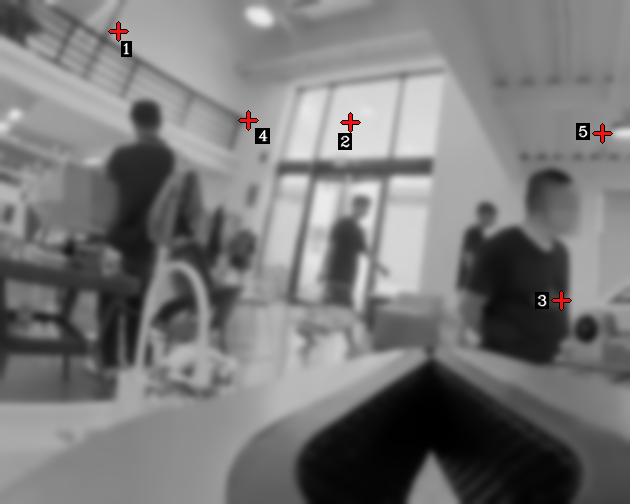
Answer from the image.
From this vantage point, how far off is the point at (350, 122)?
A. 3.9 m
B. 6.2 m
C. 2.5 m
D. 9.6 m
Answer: B
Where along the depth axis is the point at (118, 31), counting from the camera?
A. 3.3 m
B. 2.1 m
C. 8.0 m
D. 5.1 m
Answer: D
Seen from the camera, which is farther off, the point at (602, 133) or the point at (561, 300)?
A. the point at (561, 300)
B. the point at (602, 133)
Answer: B
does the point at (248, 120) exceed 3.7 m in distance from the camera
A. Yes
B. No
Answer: A
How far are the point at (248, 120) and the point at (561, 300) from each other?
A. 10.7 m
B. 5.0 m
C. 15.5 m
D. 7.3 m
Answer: D
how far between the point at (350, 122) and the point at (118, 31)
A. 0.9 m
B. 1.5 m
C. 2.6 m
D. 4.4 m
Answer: D
